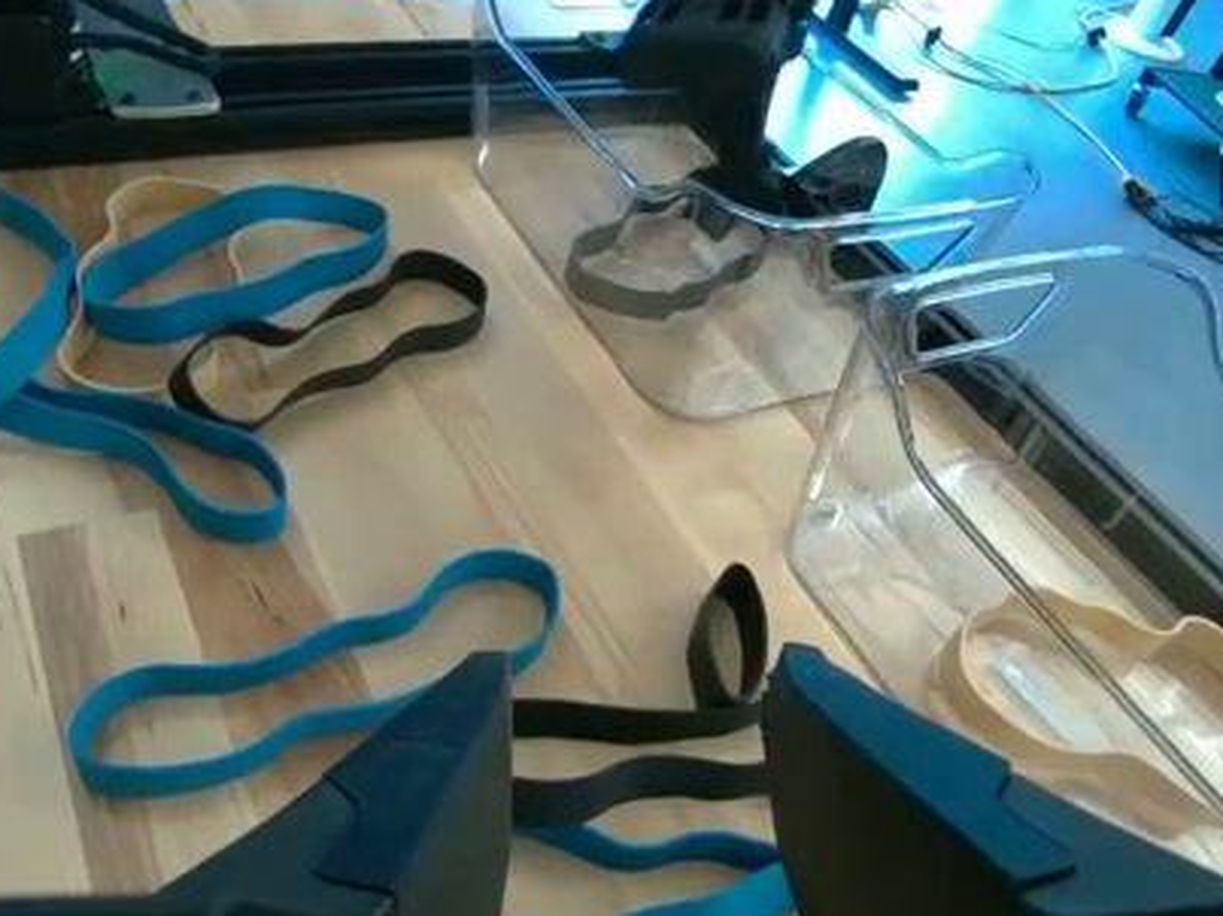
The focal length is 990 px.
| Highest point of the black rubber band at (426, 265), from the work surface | 16 mm |
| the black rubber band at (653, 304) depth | 453 mm |
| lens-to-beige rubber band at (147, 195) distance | 442 mm |
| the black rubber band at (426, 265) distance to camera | 445 mm |
